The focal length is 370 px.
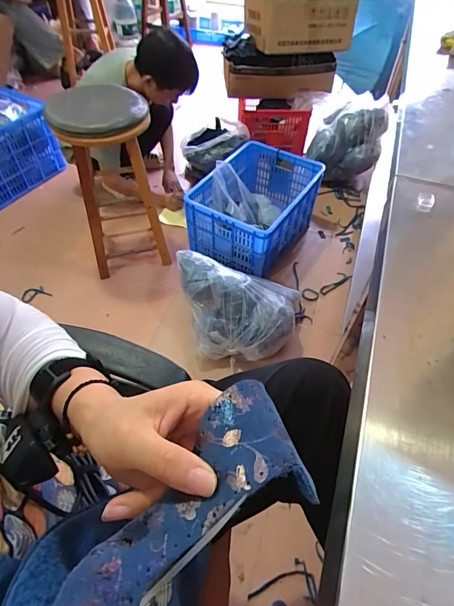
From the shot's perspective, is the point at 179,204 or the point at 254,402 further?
the point at 179,204

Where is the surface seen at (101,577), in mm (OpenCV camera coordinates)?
(-50, 110, 150)

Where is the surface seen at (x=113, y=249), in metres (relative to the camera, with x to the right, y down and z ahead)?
(-0.495, -0.235, 1.638)

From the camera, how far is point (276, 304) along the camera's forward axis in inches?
45.98

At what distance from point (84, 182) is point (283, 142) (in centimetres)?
120.9

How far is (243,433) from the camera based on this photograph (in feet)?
0.65

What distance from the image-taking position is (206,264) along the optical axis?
1208 millimetres

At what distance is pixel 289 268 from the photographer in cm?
155.6

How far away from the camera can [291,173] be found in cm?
164.2

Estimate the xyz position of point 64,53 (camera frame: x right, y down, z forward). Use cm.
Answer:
(-100.7, -153.7, 231.5)

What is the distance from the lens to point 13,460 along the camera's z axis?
0.909ft

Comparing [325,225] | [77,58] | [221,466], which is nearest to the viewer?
[221,466]

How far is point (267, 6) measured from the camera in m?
1.66

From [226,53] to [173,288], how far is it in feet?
4.12

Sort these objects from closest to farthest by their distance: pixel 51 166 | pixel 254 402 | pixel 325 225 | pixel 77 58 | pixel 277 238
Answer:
1. pixel 254 402
2. pixel 277 238
3. pixel 325 225
4. pixel 51 166
5. pixel 77 58

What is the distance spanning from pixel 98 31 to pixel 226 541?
282.7cm

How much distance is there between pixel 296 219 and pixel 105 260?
78.7cm

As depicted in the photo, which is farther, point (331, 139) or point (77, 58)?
point (77, 58)

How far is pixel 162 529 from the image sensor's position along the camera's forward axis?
0.18m

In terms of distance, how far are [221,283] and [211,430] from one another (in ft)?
3.16

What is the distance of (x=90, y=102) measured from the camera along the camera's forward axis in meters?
1.16

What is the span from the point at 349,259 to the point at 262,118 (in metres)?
0.91

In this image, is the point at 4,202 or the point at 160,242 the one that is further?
the point at 4,202
